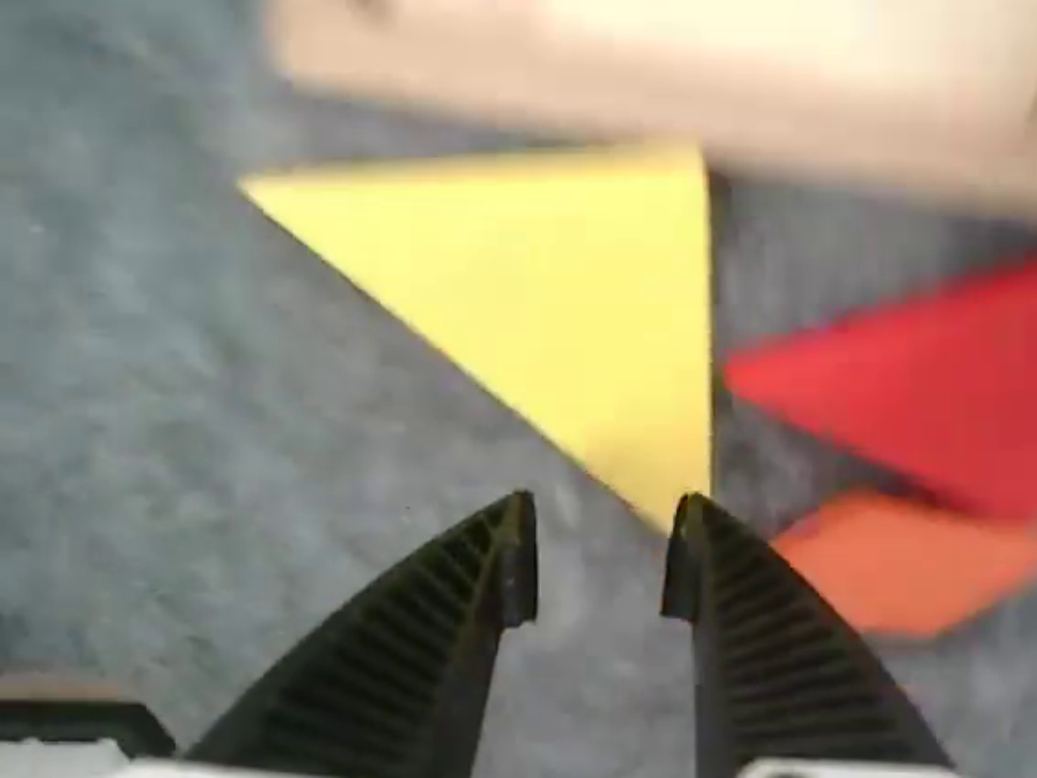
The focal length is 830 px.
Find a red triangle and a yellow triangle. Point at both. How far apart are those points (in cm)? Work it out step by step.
Red triangle: at (984, 387), depth ≈ 14.5 cm
Yellow triangle: at (555, 271), depth ≈ 13.9 cm
Gap across the image ≈ 7.7 cm
Depth gap = 14.5 − 13.9 = 0.6 cm
Distance = √(gap across the image² + depth gap²) = √(7.7² + 0.6²) = 7.7 cm
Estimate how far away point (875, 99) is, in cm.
13.2
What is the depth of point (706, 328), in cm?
14.4
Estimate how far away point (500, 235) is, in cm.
13.6
